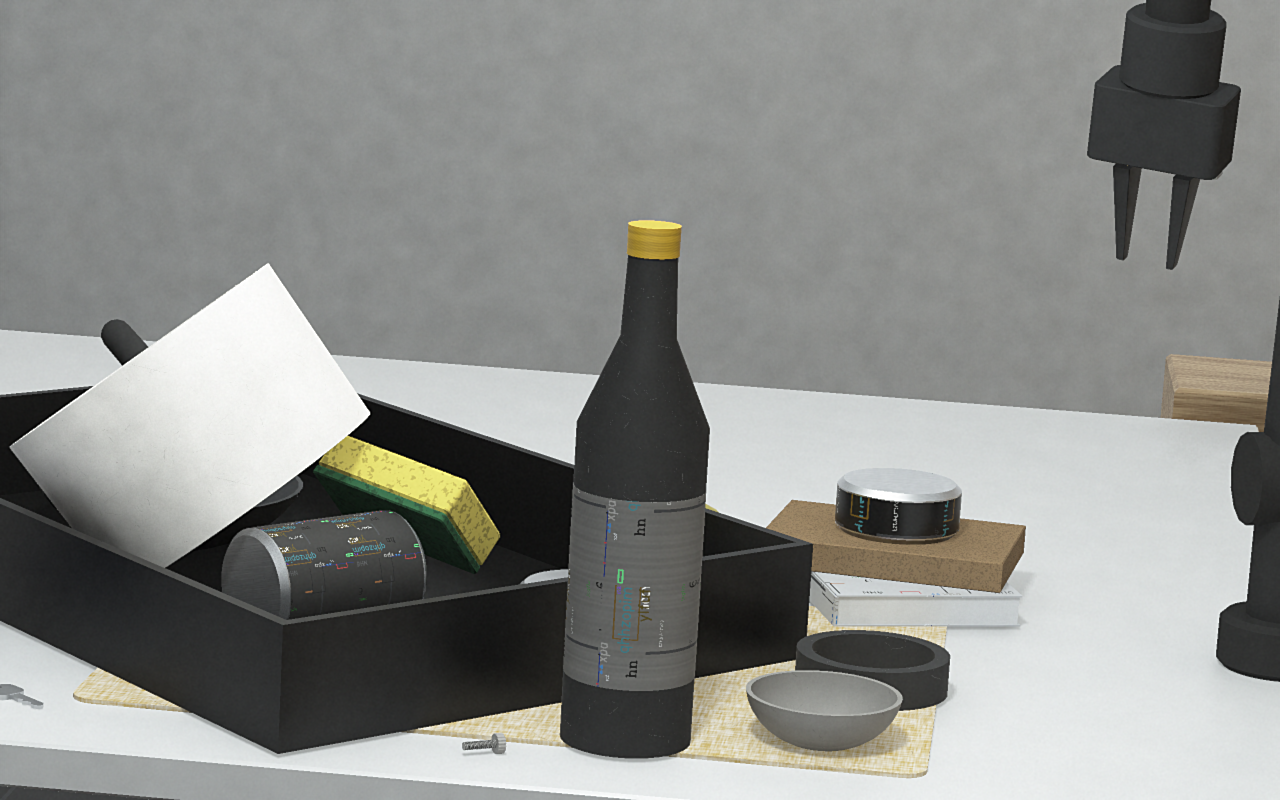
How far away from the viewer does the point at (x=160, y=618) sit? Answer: 6.6 ft
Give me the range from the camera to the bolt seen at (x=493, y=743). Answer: 6.4 ft
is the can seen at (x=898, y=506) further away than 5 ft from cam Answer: yes
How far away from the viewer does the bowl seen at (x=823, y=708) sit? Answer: 6.7 ft
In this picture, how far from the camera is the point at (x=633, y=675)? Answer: 6.4 ft
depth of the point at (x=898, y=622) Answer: 7.5 ft
